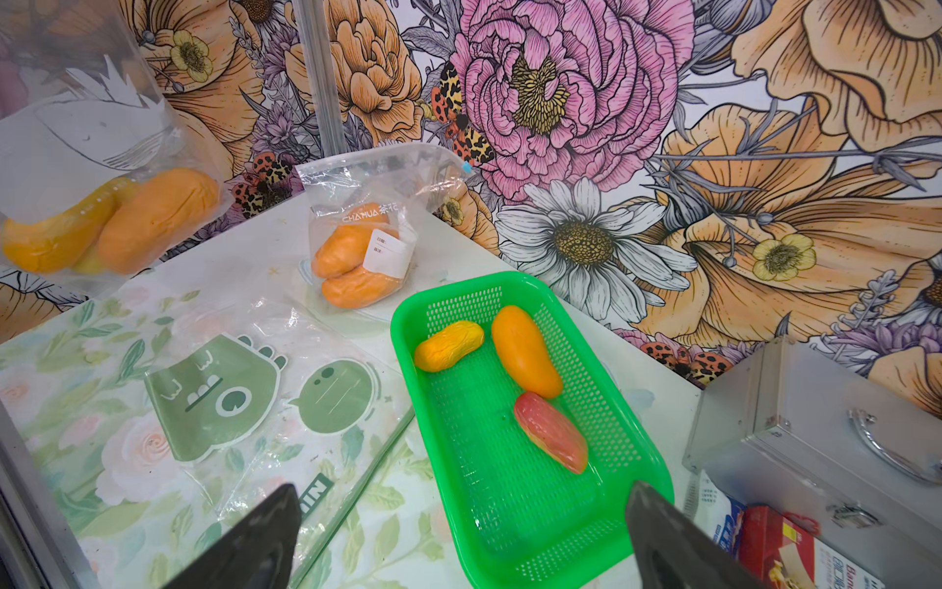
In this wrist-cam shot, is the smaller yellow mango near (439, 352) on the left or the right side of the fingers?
left

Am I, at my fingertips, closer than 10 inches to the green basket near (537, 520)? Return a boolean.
False

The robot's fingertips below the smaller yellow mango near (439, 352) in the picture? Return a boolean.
True

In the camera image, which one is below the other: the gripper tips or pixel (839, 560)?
Pixel (839, 560)

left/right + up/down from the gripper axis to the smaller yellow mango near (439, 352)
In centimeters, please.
3.8 to the left; 19.3 down

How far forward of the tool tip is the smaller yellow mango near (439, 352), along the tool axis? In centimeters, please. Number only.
35.8

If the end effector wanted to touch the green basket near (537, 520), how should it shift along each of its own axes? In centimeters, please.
9.6 to the right; 33.1 down; 20.6 forward

